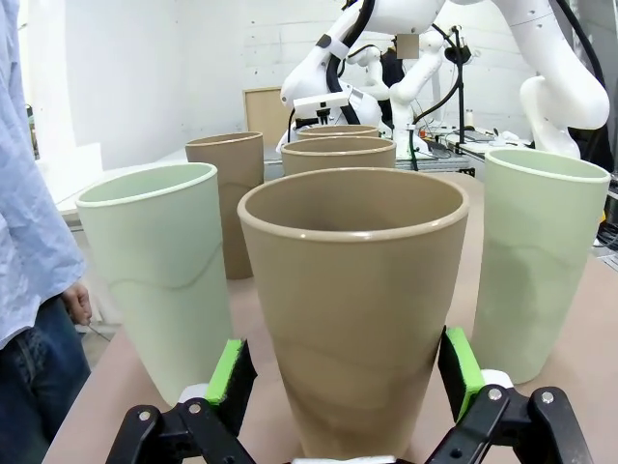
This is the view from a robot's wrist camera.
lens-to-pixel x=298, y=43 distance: 2354 mm
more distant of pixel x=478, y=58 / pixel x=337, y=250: pixel x=478, y=58
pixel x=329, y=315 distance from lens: 109 mm
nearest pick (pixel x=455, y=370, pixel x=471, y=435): pixel x=471, y=435
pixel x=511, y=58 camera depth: 2317 mm
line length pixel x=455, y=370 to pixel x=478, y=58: 3022 mm
